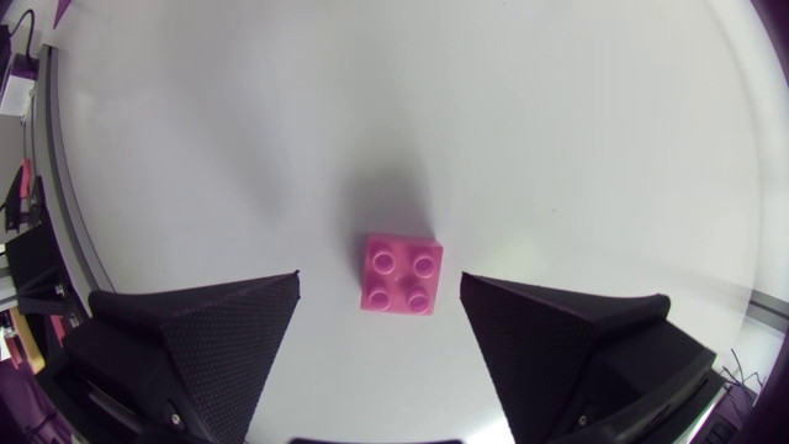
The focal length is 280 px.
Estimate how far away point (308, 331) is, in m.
0.135
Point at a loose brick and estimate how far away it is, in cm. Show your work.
Position in the image: (401, 274)
Opposite edges: (362, 271), (438, 277)
Size in the image = √((438 − 362)² + (277 − 271)²) = 76 px
Actual size ≈ 3.1 cm
Depth = focal length × actual size / size in the image = 280 × 3.1 / 76 = 11.4 cm
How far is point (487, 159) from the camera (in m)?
0.127
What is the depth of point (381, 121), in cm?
12.7
